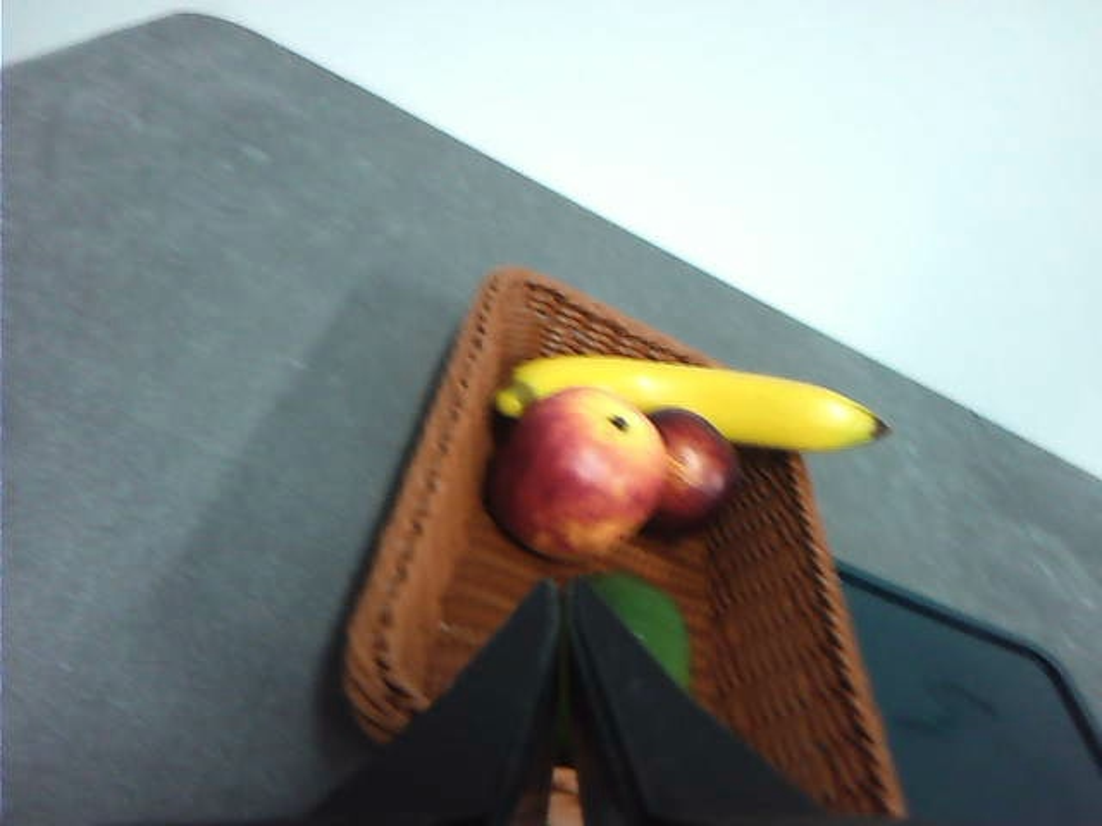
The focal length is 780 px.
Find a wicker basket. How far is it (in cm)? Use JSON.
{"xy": [415, 570], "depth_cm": 24.6}
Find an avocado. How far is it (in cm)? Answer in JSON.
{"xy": [653, 625], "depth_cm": 26.6}
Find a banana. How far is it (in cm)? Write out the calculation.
Location: (706, 401)
Edge pixels: (513, 378), (887, 427)
Size in pixels = sqrt((887 - 513)^2 + (427 - 378)^2) = 377 px
Physical size ≈ 19.0 cm
Distance from the camera = focal length * physical size / size in pixels = 780 * 19.0 / 377 = 39.3 cm
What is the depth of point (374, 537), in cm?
31.9
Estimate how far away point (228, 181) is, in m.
0.463
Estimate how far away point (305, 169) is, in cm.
52.1
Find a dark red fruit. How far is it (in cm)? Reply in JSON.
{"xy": [698, 467], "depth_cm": 36.2}
